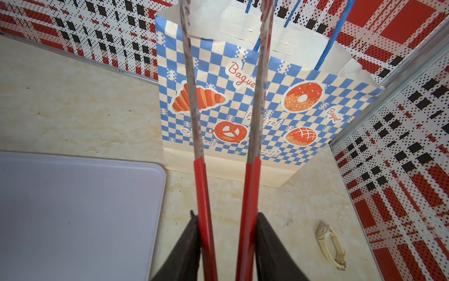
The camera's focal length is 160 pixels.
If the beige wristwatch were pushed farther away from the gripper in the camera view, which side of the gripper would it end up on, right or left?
right

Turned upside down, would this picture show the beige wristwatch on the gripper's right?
no

